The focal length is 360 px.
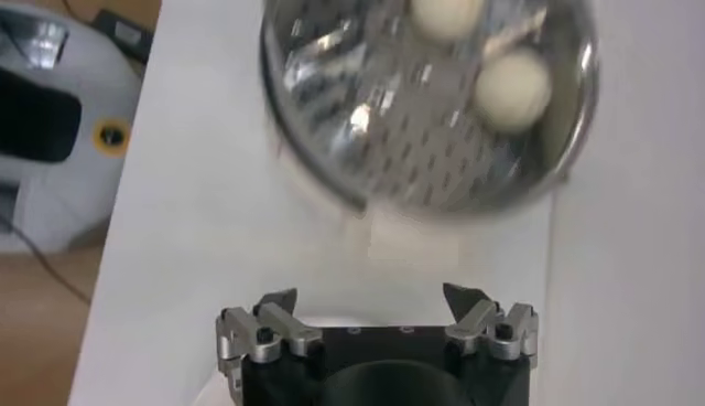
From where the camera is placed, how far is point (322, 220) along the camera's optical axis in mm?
462

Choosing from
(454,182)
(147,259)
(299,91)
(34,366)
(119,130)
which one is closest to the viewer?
(299,91)

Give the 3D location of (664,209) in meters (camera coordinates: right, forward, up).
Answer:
(0.489, 0.567, 0.001)

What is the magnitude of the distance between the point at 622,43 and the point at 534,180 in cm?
45.8

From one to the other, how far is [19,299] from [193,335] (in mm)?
914

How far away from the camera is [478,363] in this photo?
0.471ft

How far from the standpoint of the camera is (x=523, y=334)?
0.155 meters

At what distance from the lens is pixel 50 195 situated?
0.808 m

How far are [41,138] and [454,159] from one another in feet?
2.964

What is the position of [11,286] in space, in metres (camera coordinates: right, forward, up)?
(-0.921, 0.965, -0.205)

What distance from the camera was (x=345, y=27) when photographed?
13.32 inches

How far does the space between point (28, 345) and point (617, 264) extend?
1.368 metres

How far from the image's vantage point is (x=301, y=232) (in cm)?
45.4

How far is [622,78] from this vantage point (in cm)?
58.2

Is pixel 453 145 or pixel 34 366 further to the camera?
pixel 34 366

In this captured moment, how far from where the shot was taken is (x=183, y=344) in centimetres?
40.7

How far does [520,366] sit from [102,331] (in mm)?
424

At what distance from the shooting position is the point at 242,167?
0.445m

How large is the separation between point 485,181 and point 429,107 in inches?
3.65

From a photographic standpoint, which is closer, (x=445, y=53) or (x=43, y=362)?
(x=445, y=53)

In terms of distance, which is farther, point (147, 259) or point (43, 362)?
point (43, 362)

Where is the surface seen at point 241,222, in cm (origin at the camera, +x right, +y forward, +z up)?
(-13.7, 43.8, -1.5)

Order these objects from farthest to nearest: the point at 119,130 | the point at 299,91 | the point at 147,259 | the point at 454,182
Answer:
the point at 119,130 → the point at 147,259 → the point at 454,182 → the point at 299,91
